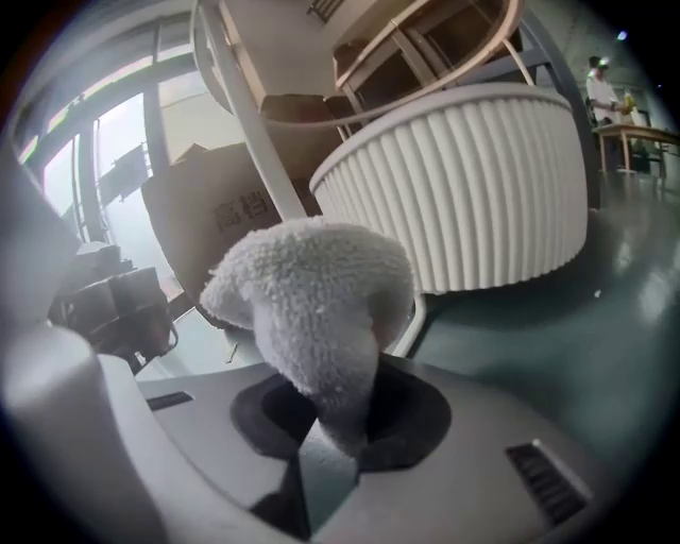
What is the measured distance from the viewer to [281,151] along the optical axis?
0.427 metres

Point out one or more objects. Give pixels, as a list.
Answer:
- cloth [307,303]

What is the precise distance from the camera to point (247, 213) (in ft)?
1.293

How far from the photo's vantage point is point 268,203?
0.424 m

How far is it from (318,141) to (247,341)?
679 mm

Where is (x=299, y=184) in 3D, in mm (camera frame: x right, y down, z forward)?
(-149, -287, 476)

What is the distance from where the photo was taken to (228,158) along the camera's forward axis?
0.342 metres

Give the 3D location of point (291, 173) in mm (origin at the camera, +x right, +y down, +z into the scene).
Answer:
(-172, -318, 457)

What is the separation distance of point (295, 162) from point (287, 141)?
0.082 metres

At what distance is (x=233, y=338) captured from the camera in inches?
12.92

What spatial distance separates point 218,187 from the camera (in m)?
0.339

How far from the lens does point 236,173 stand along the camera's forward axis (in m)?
0.362

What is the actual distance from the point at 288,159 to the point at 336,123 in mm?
196

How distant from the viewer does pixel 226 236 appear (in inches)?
14.50

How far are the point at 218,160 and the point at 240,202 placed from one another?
0.476 ft
